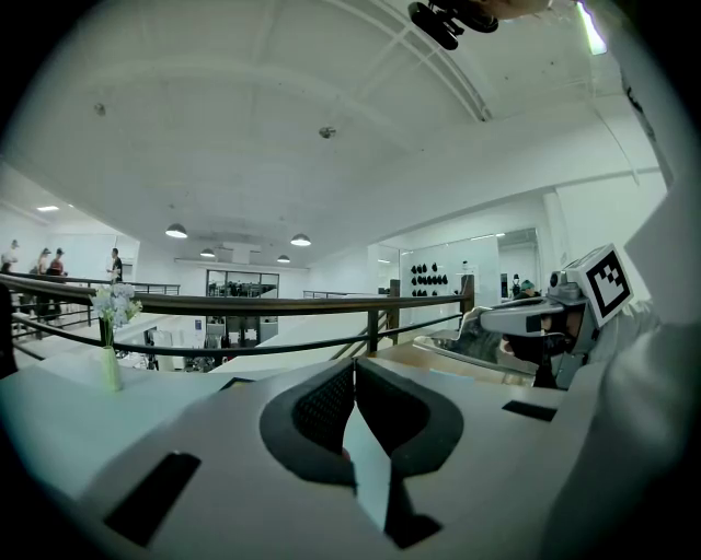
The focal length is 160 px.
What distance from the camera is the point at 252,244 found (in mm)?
4996

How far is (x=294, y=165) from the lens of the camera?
2.692 meters

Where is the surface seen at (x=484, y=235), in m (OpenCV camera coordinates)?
(3.043, -0.970, 3.095)

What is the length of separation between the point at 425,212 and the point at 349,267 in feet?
8.196

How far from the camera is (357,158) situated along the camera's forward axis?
2642 millimetres

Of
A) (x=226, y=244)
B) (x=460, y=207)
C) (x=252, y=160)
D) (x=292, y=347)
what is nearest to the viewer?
(x=292, y=347)

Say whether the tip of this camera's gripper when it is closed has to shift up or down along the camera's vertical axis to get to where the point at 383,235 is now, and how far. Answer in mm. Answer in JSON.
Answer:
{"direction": "up", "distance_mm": 894}

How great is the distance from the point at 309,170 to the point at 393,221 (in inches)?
76.68

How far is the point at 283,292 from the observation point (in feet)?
17.681

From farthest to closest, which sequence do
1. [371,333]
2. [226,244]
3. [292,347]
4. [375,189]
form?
[226,244] > [375,189] > [371,333] > [292,347]

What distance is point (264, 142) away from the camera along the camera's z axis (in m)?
2.058

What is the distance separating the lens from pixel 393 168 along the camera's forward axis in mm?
2903

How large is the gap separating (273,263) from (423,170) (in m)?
5.115

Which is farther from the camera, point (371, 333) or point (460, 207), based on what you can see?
point (460, 207)

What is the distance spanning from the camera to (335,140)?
225.4 centimetres

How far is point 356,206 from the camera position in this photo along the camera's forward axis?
3.838m

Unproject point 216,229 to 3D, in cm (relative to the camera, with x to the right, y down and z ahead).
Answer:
(-431.7, -157.7, 431.2)

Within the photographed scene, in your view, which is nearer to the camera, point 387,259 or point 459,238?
point 459,238

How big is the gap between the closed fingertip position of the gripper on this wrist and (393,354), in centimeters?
78.6

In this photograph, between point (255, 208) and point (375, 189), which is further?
point (255, 208)

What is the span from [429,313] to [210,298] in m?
4.595

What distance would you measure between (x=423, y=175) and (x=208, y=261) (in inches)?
258.58

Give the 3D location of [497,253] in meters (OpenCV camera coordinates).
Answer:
(3.204, -0.546, 2.882)

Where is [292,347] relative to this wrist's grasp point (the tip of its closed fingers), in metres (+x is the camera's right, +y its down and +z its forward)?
(-0.282, 0.274, 0.611)

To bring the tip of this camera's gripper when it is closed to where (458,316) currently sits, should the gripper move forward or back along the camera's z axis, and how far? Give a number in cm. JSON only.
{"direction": "forward", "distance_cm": 152.1}

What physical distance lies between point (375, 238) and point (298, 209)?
230.2 centimetres

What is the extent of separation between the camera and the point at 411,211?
103.33 inches
